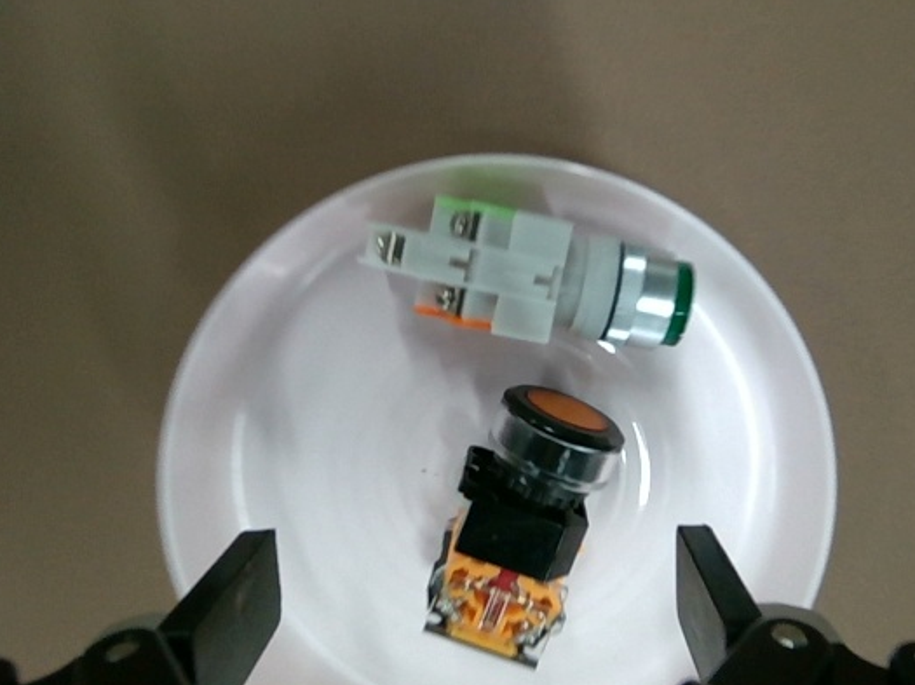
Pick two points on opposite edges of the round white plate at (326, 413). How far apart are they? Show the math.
True span ~ 18.2 cm
Edges: (164, 432), (830, 432)
Span in pixels = 830 - 164 = 666 px
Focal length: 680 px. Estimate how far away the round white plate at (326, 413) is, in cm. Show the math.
Distance from the camera = focal length * true span / span in pixels = 680 * 18.2 / 666 = 18.6 cm
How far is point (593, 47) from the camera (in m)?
0.190
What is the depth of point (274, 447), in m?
0.195
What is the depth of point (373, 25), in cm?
18.9
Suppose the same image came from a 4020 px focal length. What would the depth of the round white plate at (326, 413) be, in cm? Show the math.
Distance from the camera = focal length * true span / span in pixels = 4020 * 18.2 / 666 = 109.9 cm
